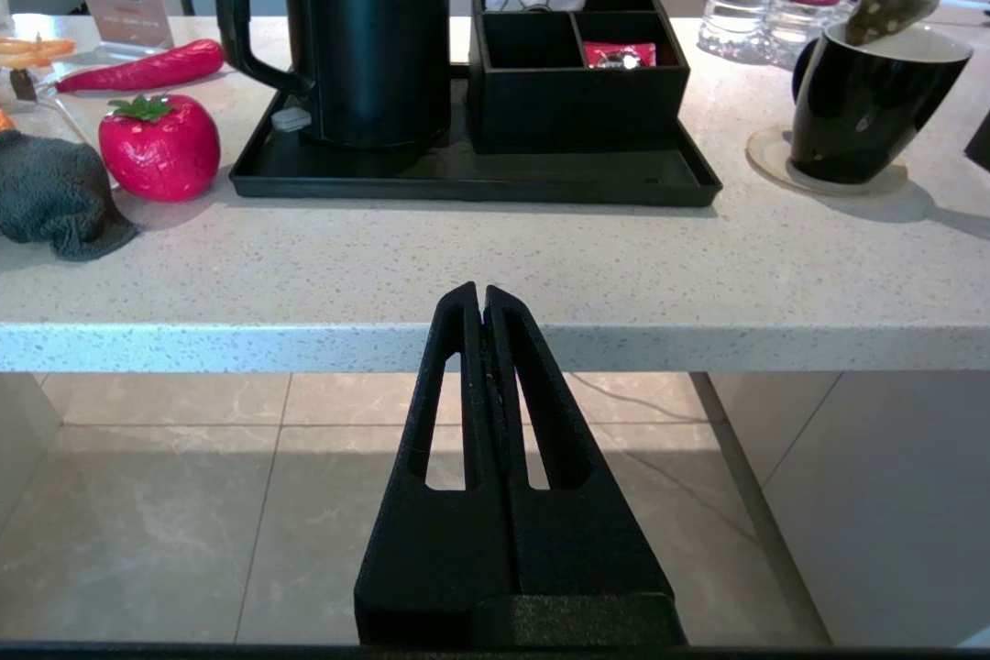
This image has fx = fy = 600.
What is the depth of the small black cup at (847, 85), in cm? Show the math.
Real size ≈ 9.2 cm
Edge pixels: (808, 60), (918, 131)
Size in pixels = √((918 − 808)² + (131 − 60)²) = 131 px
Depth = focal length × real size / size in pixels = 600 × 9.2 / 131 = 42.1 cm
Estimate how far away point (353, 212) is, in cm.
43.5
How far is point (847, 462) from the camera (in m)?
0.949
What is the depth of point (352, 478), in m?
1.364
